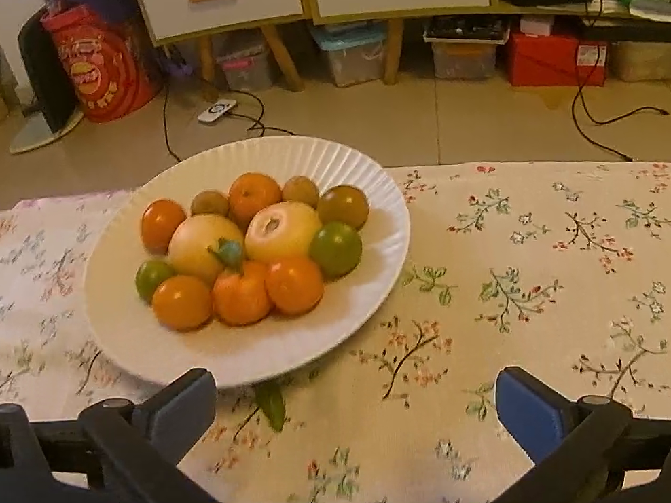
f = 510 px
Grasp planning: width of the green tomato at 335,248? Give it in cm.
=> About 2.9 cm.
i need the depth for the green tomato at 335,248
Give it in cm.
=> The camera is 28.4 cm from the green tomato at 335,248.
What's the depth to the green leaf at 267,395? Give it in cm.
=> Close to 26.8 cm.
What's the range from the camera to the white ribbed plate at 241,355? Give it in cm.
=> Close to 25.9 cm.
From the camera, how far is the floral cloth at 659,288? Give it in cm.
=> I'd say 27.4 cm.
